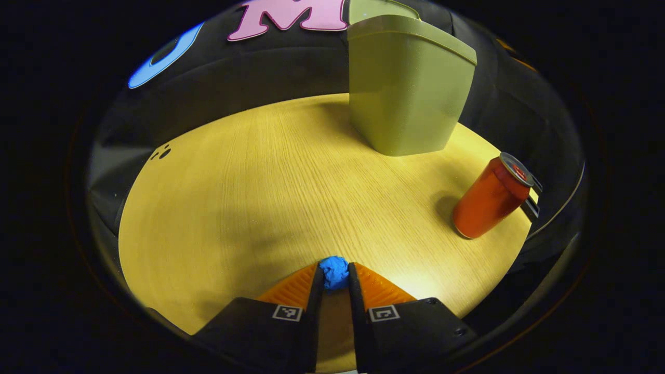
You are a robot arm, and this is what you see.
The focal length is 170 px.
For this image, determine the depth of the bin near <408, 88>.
About 167 millimeters
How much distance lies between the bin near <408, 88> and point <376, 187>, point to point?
About 166 millimeters
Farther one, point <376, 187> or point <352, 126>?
Point <352, 126>
